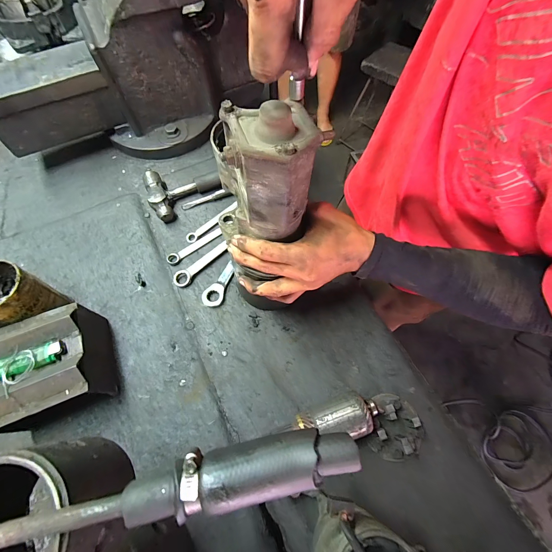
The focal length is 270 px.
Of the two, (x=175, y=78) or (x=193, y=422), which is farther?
(x=175, y=78)

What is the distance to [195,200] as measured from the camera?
0.516 m

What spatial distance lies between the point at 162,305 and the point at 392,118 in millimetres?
443

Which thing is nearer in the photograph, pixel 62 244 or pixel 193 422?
pixel 193 422

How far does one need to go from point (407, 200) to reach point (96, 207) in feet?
1.807

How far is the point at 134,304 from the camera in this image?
0.436 m

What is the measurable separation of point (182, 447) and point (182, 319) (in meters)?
0.175

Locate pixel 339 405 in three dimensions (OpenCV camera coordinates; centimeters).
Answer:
(8.1, 16.5, 34.6)

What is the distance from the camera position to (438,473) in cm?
36.0

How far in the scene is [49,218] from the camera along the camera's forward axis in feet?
1.700

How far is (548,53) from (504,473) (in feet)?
4.622

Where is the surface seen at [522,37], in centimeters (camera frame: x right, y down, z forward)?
(15.6, -15.1, 17.1)

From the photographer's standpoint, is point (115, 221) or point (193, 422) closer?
point (193, 422)

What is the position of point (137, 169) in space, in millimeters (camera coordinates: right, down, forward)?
(-289, -222, 564)

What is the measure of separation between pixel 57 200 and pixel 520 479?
1688 mm

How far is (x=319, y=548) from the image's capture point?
277mm

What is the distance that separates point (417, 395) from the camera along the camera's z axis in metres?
0.391

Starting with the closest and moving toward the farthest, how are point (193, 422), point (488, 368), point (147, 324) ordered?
point (193, 422), point (147, 324), point (488, 368)

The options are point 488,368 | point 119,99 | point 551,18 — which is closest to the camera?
point 551,18

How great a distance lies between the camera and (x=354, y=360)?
0.413 meters

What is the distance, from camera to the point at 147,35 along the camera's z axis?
0.433 metres

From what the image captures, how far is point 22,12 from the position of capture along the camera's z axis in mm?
570

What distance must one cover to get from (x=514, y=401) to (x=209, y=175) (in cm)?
148.3
